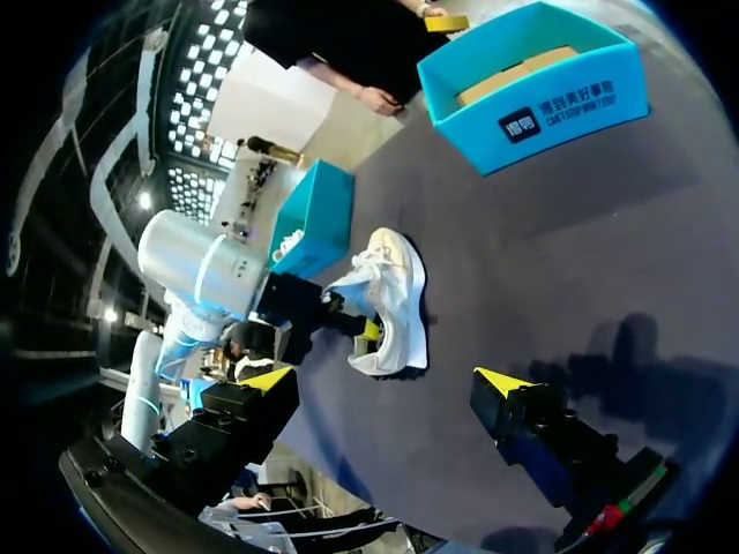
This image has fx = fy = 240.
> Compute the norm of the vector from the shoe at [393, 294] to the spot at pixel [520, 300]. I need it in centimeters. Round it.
The segment joining the shoe at [393, 294] and the spot at pixel [520, 300] has a length of 19 centimeters.
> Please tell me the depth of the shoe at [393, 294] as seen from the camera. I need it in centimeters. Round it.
The range from the camera to the shoe at [393, 294] is 38 centimeters.
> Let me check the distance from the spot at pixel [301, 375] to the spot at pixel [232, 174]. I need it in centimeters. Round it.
A straight line from the spot at pixel [301, 375] to the spot at pixel [232, 174] would be 806 centimeters long.
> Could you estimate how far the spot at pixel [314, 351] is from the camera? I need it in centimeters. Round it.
From where the picture was taken, the spot at pixel [314, 351] is about 69 centimeters away.
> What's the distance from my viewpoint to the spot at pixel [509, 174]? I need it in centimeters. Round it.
The z-distance from the camera to the spot at pixel [509, 174] is 34 centimeters.
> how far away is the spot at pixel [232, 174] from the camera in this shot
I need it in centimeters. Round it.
The camera depth at the spot at pixel [232, 174] is 610 centimeters.
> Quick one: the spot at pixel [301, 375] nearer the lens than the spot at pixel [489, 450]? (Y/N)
N
